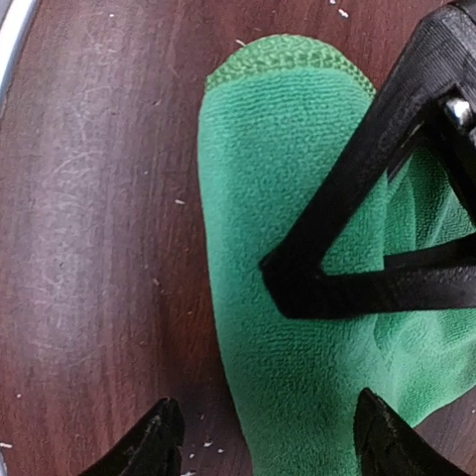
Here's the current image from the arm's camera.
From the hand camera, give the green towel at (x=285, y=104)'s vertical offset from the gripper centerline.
up by 0.085 m
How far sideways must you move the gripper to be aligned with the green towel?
right by 0.003 m
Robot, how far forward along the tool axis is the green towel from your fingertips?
0.021 m
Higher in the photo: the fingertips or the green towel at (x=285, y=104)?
the green towel at (x=285, y=104)
